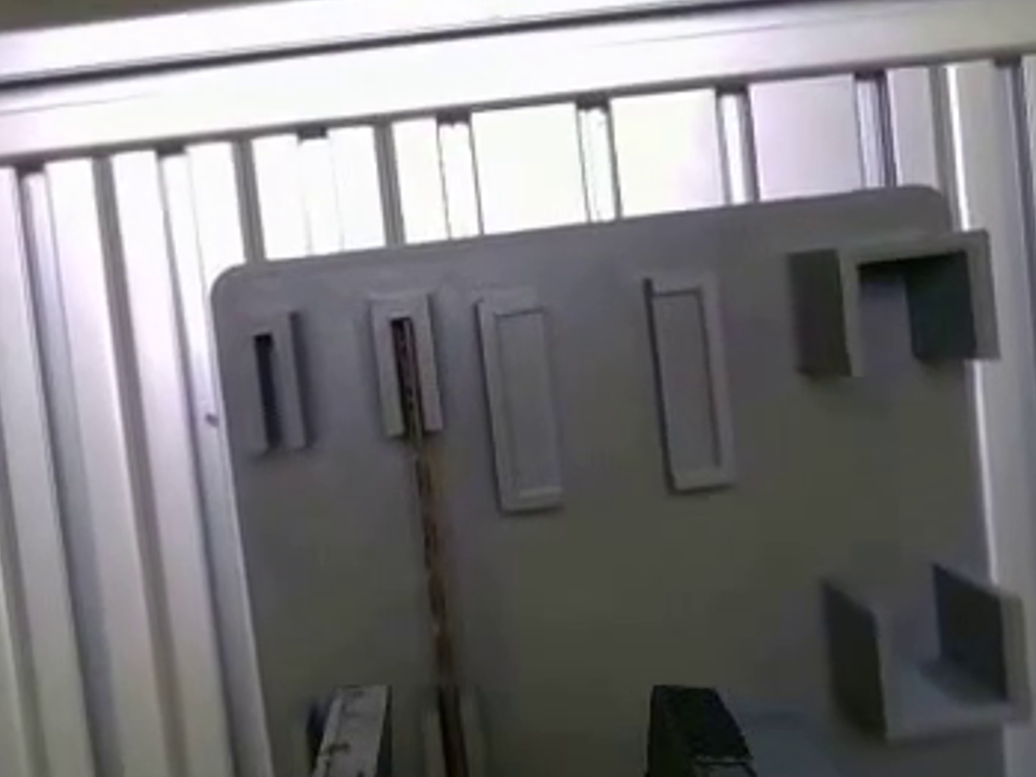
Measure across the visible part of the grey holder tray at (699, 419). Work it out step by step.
Physical span ≈ 20.5 cm
Opposite edges: (257, 643), (979, 555)
Apparent span = sqrt((979 - 257)^2 + (643 - 555)^2) = 727 px
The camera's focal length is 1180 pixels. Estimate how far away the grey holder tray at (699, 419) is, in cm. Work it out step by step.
Distance = focal length * physical span / apparent span = 1180 * 20.5 / 727 = 33.3 cm
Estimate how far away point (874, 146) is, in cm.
33.2
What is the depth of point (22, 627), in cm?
33.4
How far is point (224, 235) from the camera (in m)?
0.329
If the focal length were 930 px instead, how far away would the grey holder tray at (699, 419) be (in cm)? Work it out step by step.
Distance = focal length * physical span / apparent span = 930 * 20.5 / 727 = 26.2 cm
